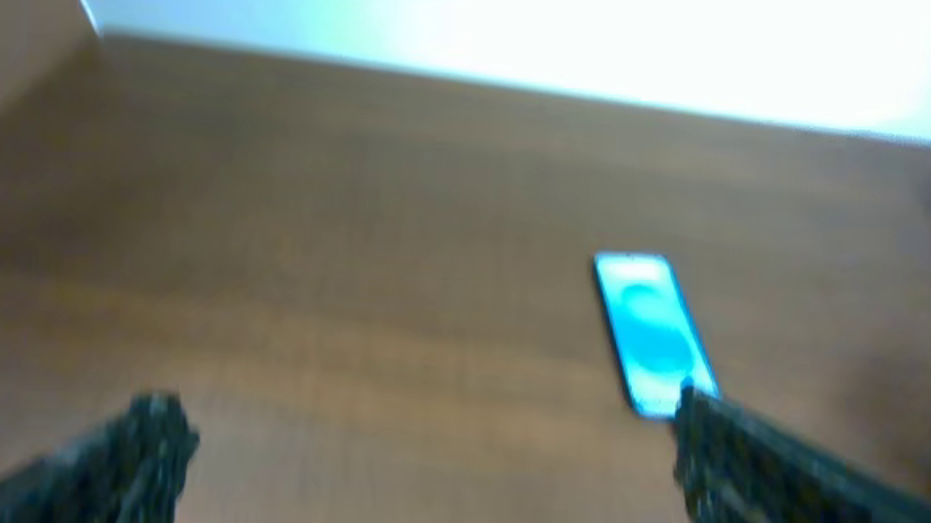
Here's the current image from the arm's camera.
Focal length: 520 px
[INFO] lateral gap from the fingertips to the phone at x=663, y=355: Right: 189 millimetres.
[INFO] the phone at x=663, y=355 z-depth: 436 millimetres.
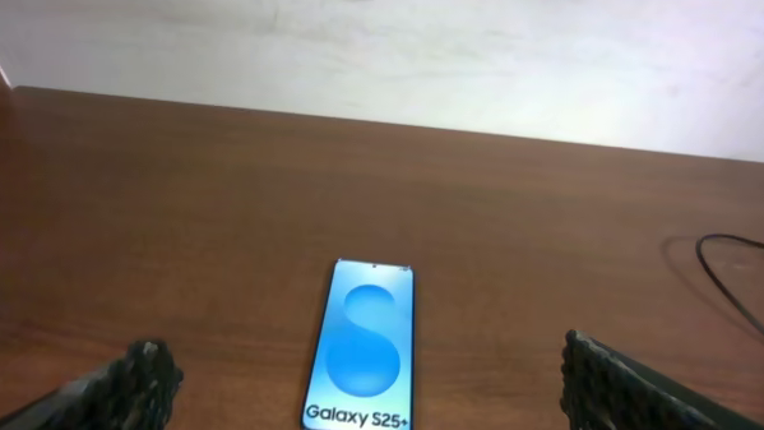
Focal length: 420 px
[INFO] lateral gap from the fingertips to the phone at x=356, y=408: Left: 11 millimetres.
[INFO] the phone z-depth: 281 millimetres.
